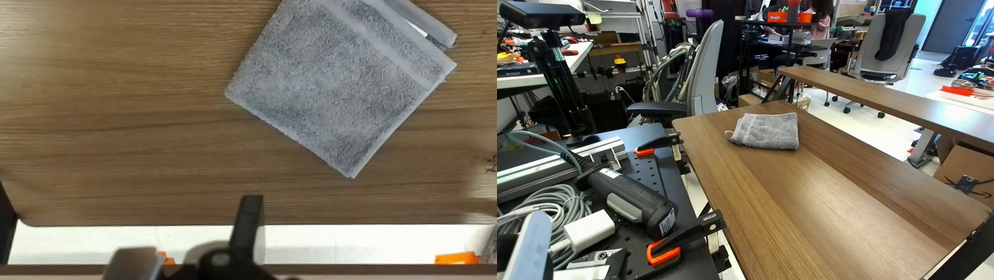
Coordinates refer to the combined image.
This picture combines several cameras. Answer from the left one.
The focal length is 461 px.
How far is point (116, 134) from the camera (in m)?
0.533
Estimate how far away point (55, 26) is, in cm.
46.3
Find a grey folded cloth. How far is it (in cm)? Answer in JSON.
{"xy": [341, 67], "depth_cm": 47.2}
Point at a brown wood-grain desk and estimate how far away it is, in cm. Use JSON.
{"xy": [99, 123], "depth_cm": 52.6}
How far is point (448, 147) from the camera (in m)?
0.529
